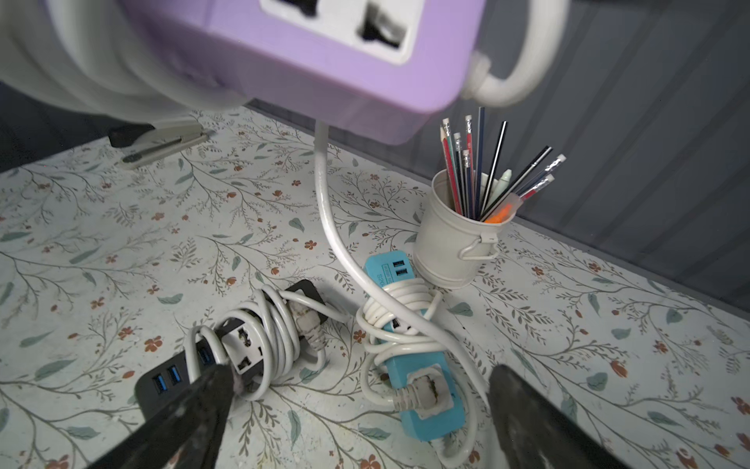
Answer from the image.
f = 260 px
Operator: Is the x-value of the black power strip at pixel (163,385) larger than that of the blue power strip at pixel (422,419) in the image?
Robot: no
Operator: If the camera photo were rotated 180 degrees, which side of the black power strip at pixel (163,385) would the blue power strip at pixel (422,419) appear on: left or right?
Robot: left
